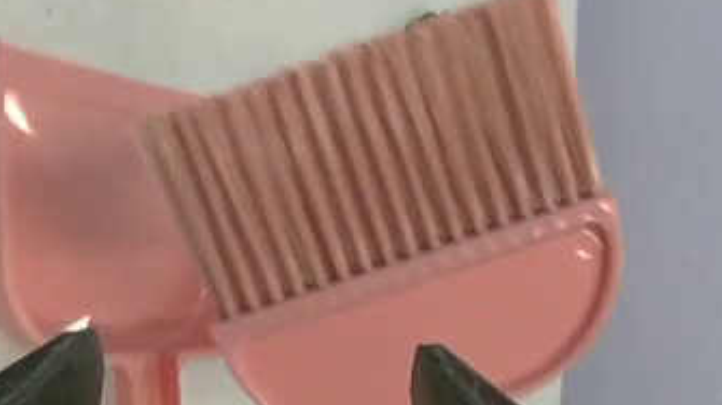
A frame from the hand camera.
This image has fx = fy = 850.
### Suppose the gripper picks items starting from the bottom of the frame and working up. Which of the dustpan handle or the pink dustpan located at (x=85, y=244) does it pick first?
the dustpan handle

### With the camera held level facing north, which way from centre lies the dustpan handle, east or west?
west

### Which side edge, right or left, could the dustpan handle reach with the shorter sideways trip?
left

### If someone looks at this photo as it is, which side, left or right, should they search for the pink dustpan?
left

